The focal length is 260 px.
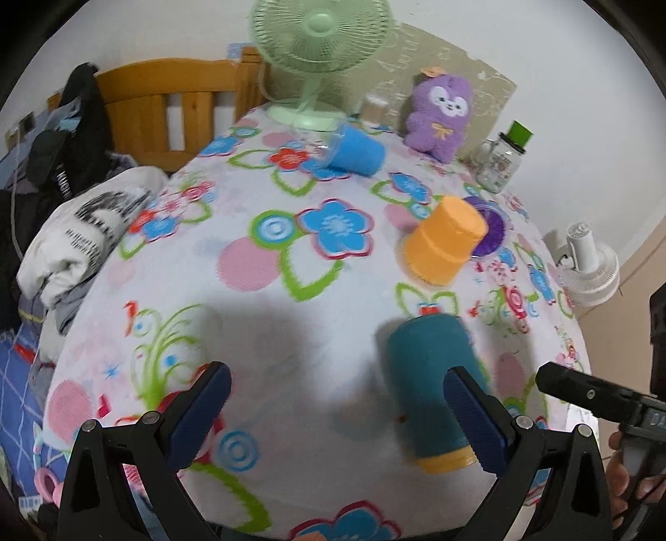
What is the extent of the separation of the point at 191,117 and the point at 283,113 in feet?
1.05

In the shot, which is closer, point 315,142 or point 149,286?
point 149,286

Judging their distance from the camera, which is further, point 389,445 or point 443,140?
point 443,140

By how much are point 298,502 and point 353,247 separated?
23.3 centimetres

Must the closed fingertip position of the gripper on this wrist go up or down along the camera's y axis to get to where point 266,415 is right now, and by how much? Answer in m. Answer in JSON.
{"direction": "down", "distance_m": 0.051}

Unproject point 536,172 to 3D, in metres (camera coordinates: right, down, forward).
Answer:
(0.609, -0.357, 0.533)

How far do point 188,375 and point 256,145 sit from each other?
0.34 m

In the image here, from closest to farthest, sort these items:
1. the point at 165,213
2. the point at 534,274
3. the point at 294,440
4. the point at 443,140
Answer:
the point at 294,440, the point at 165,213, the point at 534,274, the point at 443,140

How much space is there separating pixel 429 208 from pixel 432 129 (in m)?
0.24

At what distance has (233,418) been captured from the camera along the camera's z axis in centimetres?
14.7

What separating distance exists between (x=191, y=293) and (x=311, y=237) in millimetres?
127

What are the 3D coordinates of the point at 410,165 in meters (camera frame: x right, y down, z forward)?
(0.141, -0.235, 0.425)

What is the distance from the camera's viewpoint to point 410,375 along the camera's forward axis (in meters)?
0.16

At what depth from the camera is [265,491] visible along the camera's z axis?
4.85 inches

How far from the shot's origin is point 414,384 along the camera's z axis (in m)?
0.15

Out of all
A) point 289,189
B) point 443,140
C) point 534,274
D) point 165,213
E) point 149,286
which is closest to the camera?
point 149,286

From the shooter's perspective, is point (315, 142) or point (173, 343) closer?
point (173, 343)

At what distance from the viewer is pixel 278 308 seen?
20.2 cm

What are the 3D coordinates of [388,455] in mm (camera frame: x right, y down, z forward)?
(39, 121, 156)

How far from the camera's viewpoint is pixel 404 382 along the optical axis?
16.2 centimetres

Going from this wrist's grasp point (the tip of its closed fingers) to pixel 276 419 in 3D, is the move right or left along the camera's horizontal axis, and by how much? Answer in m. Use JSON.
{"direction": "left", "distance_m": 0.040}

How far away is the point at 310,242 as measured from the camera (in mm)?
249

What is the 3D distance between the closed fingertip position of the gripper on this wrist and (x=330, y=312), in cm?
8.3

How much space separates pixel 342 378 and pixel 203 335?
0.359 feet

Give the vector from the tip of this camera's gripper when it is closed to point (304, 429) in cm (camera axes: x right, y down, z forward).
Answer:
(-2.1, 6.0, 2.5)

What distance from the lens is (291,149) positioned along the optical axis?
0.35m

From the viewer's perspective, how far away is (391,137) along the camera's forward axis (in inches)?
19.65
